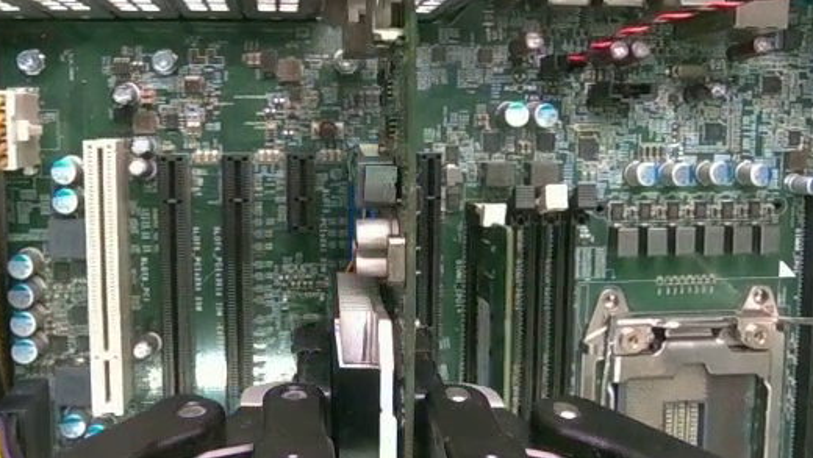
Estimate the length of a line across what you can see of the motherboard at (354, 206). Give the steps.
Real span ~ 27.5 cm
Endpoints: (7, 190), (805, 228)
Span in pixels = sqrt((805 - 7)**2 + (228 - 190)**2) = 799 px
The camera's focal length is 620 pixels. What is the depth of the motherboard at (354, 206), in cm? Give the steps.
Depth = focal length * real span / span in pixels = 620 * 27.5 / 799 = 21.3 cm
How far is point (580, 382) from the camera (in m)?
0.213
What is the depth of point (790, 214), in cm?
21.8
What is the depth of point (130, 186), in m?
0.199
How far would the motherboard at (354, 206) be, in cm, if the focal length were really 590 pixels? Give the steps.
Depth = focal length * real span / span in pixels = 590 * 27.5 / 799 = 20.3 cm
